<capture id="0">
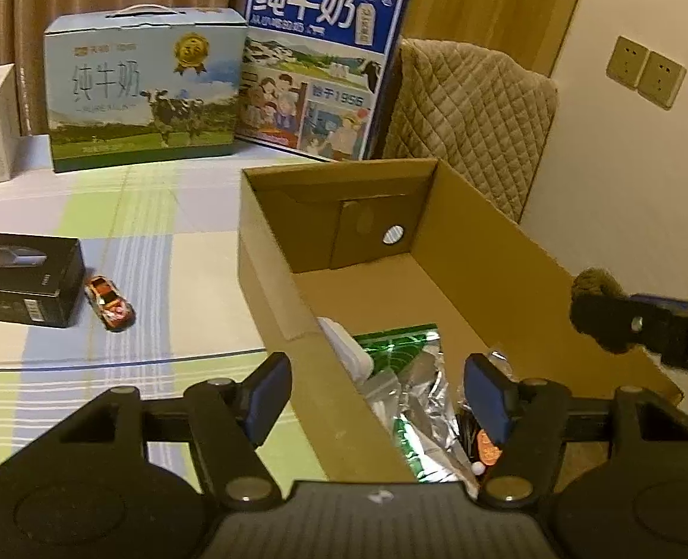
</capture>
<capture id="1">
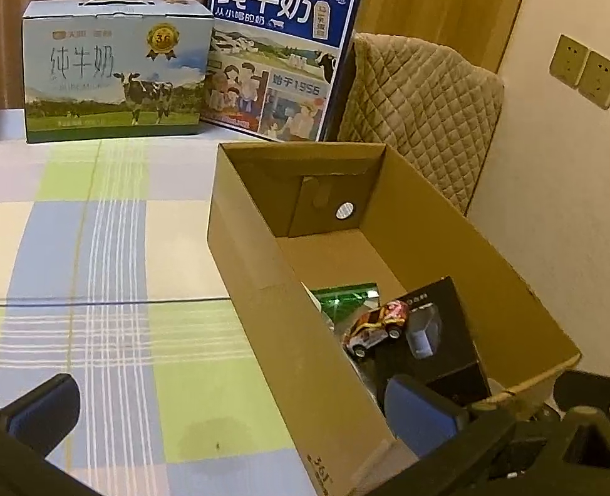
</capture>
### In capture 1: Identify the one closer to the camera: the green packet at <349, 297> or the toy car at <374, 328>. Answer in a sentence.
Pretty sure it's the toy car.

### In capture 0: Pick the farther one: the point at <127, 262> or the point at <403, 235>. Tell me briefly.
Farther: the point at <403, 235>

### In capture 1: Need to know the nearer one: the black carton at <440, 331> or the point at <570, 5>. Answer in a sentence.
It's the black carton at <440, 331>.

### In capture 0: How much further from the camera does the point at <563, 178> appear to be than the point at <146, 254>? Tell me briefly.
Around 413 millimetres deeper.

